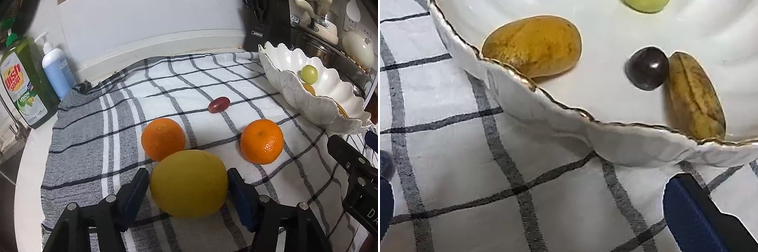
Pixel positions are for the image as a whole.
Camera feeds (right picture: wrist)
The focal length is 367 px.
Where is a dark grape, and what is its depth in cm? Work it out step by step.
Location: (647, 67)
Endpoints: (632, 84), (663, 53)
Apparent size = sqrt((663 - 632)^2 + (84 - 53)^2) = 44 px
Actual size: about 3.0 cm
Distance from the camera = focal length * actual size / apparent size = 367 * 3.0 / 44 = 25.0 cm
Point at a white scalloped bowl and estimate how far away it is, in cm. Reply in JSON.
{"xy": [730, 4], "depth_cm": 29.7}
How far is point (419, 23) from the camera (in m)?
0.29
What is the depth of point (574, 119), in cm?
14.9
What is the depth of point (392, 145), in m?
0.20
